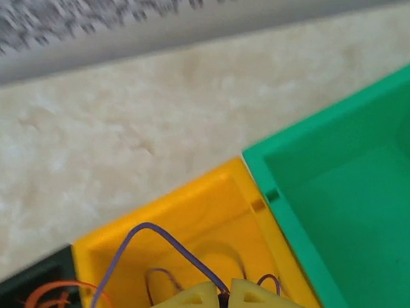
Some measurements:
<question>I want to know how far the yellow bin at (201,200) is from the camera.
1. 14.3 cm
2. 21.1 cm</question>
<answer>2</answer>
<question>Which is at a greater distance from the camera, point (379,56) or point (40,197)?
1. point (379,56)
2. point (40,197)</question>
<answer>2</answer>
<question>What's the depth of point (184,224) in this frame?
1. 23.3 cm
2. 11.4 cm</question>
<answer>1</answer>
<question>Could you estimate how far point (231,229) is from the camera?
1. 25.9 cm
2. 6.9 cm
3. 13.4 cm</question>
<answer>1</answer>
